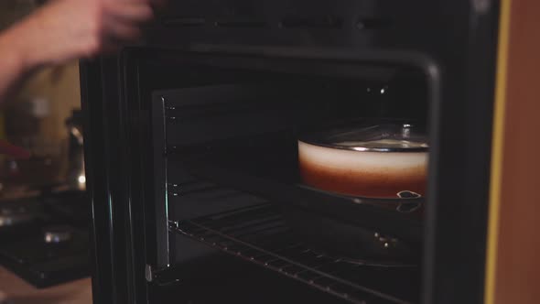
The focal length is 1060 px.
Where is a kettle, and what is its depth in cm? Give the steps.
Location: (75, 152)
Endpoints: (74, 110), (76, 189)
Size in the image = sqrt((76 - 74)**2 + (189 - 110)**2) = 79 px
Physical size ~ 19.6 cm
Distance = focal length * physical size / size in the image = 1060 * 19.6 / 79 = 263.0 cm
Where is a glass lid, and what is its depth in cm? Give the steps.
Location: (372, 137)
Endpoints: (300, 138), (426, 137)
Size in the image = sqrt((426 - 300)**2 + (138 - 137)**2) = 126 px
Physical size ~ 18.2 cm
Distance = focal length * physical size / size in the image = 1060 * 18.2 / 126 = 153.1 cm
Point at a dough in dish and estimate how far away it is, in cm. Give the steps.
Location: (362, 170)
Endpoints: (299, 166), (426, 176)
Size in the image = sqrt((426 - 299)**2 + (176 - 166)**2) = 127 px
Physical size ~ 16.6 cm
Distance = focal length * physical size / size in the image = 1060 * 16.6 / 127 = 138.6 cm
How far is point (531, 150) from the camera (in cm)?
116.6
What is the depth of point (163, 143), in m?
1.611
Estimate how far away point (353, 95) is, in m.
1.775
